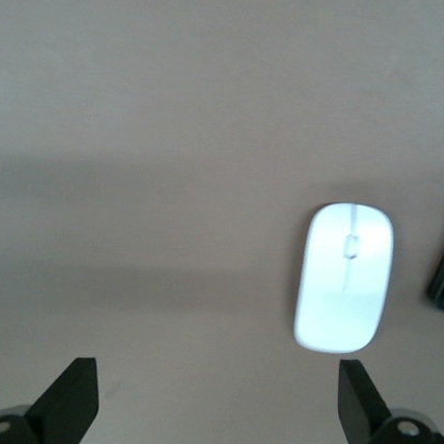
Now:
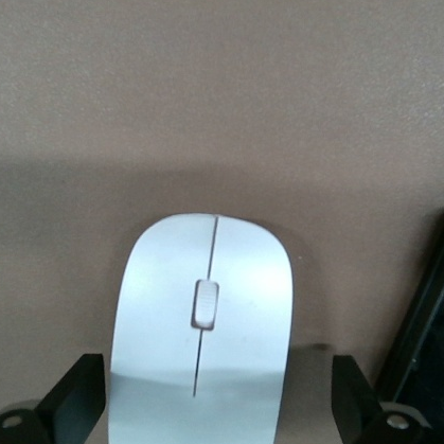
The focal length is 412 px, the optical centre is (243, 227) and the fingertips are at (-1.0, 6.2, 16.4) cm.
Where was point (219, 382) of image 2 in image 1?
[356, 284]
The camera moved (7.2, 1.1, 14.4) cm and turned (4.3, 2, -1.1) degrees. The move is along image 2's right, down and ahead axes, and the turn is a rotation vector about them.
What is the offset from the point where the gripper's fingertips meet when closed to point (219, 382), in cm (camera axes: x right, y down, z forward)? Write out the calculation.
Match in image 1: (356, 284)
Lens distortion: small
Without the rotation = (356, 284) rotated by (-4.3, -2, 1.1) degrees = (341, 317)
Disparity in x = 341 - 219 = 122 px
Pixels from centre = 341 - 243 = 98 px
Depth = (focal length × move right - pixels from centre × move ahead) / disparity = (412 × 7.2 - 98 × 14.4) / 122 = (2966.4 - 1411.2) / 122 = 1555.2 / 122 = 12.7 cm
Right of the camera = (x - centre x) × depth / focal length = (219 - 243) × 12.7 / 412 = -0.7 cm
Down from the camera = (y - centre y) × depth / focal length = (382 - 227) × 12.7 / 412 = 4.8 cm
Offset = (right, down, depth) - fingertips = (-0.7, 4.8, 12.7) - (-1.0, 6.2, 16.4) = (0.3, -1.4, -3.7) cm
Between the fingers? maybe
